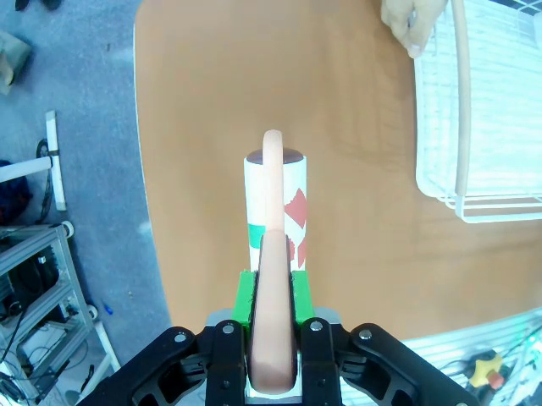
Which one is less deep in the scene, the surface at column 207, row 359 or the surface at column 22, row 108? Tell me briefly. The surface at column 207, row 359, it seems.
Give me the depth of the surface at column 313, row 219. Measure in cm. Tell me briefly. Roughly 44 centimeters.
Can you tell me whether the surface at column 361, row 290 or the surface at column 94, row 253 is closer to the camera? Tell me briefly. Looks like the surface at column 361, row 290.
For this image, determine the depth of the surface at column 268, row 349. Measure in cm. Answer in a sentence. The surface at column 268, row 349 sits about 11 centimeters away.
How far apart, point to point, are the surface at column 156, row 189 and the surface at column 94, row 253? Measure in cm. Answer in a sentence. The distance is about 124 centimeters.
